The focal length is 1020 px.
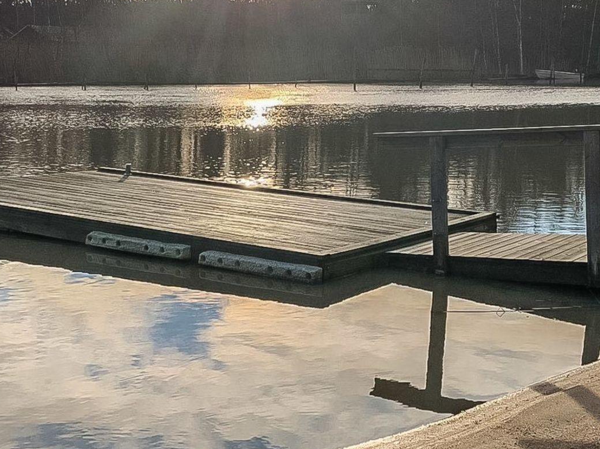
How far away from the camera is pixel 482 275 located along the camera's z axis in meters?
8.42

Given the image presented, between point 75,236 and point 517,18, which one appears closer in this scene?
point 75,236

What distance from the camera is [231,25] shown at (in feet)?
207

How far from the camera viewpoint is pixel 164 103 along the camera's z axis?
36.5 meters

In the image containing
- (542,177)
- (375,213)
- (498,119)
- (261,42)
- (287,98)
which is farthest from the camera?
(261,42)

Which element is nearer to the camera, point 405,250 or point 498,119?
point 405,250

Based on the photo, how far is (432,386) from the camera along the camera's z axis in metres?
5.73

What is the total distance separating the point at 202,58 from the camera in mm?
58907

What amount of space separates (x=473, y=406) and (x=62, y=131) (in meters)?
20.2

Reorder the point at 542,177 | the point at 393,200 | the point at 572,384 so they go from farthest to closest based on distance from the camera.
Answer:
the point at 542,177
the point at 393,200
the point at 572,384

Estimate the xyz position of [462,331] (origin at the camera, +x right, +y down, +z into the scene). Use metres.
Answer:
(1.11, 0.73, 6.99)

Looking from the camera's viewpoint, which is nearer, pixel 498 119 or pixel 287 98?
pixel 498 119

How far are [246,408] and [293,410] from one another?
25cm

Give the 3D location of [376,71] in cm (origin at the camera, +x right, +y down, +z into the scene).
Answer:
(458, -911, 6168)

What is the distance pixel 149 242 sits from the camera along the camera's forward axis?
9.60 metres

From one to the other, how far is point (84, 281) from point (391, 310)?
9.14 ft

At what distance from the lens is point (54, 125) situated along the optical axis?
25914mm

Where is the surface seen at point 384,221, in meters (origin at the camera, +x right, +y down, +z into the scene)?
(0.84, -0.03, 10.25)

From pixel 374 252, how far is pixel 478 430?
4745mm

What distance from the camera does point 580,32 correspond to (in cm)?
7030

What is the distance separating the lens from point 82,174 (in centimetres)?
1340

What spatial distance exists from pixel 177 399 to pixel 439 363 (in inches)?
66.8

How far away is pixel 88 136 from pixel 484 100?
18.9 m
